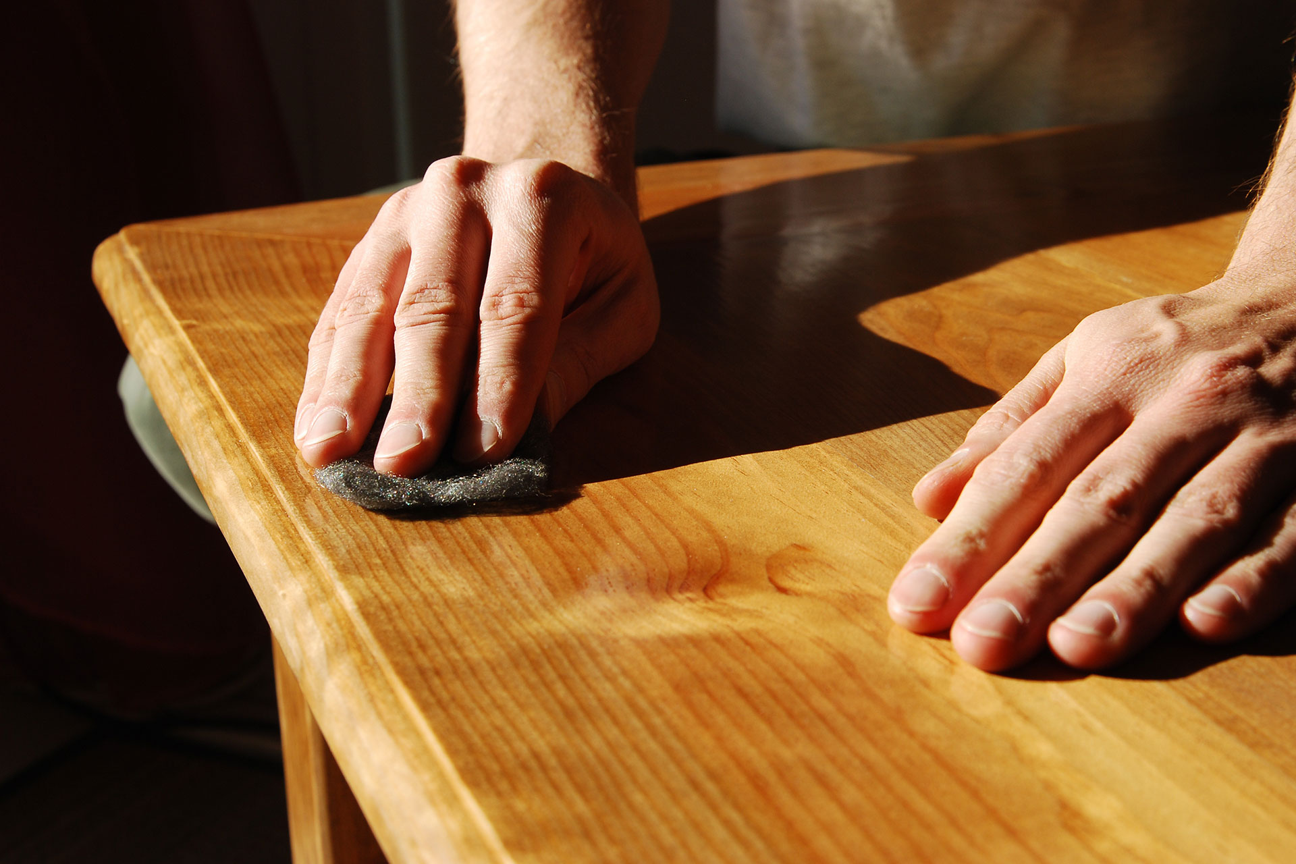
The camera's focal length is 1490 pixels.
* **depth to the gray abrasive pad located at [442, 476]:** 53 cm
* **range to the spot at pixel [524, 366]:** 55 cm
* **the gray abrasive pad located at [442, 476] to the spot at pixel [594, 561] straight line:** 7 cm
